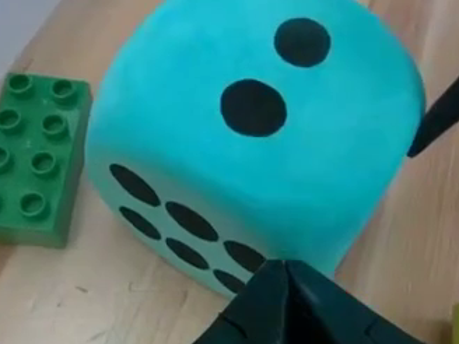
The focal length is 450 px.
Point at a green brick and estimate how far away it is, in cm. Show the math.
Location: (27, 158)
Endpoints: (11, 242), (43, 75)
Apparent size = √((43 - 11)² + (242 - 75)²) = 170 px
True size ≈ 6.5 cm
Distance from the camera = focal length × true size / apparent size = 450 × 6.5 / 170 = 17.2 cm
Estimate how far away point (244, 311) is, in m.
0.077
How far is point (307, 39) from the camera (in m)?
0.118
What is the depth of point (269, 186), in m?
0.104
